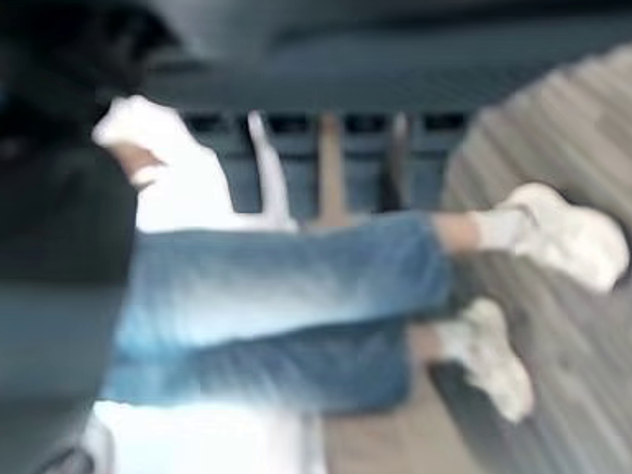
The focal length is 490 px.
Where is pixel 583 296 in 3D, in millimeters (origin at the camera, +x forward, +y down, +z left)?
(843, 104, -473)

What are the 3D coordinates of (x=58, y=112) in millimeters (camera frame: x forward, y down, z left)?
(68, -17, 34)

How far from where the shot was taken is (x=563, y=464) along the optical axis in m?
0.902

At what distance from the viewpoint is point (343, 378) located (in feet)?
2.586

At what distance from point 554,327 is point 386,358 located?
14.05 inches

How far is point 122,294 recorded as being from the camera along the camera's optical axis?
85 millimetres

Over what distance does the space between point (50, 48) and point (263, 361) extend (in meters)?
0.746

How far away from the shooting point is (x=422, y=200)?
0.491 feet

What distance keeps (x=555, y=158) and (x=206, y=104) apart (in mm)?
947

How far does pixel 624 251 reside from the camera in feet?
2.317

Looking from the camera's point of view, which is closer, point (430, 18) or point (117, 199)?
point (430, 18)

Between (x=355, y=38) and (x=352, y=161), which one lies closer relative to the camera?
(x=355, y=38)

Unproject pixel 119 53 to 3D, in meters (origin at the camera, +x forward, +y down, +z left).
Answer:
(0.069, -0.025, 0.027)

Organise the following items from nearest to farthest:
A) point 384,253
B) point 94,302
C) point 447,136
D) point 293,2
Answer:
point 293,2 → point 94,302 → point 447,136 → point 384,253

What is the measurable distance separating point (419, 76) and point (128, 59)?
0.041 m

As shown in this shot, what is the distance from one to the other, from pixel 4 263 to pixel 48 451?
1.40 inches

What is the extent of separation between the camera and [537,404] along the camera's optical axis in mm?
951

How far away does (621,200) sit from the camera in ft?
2.515

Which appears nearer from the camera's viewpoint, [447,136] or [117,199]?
[117,199]

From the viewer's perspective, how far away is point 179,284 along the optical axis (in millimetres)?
688

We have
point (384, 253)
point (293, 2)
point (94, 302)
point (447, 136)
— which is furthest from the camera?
point (384, 253)

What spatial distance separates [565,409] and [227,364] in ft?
2.024

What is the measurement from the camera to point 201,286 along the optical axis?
0.686 metres
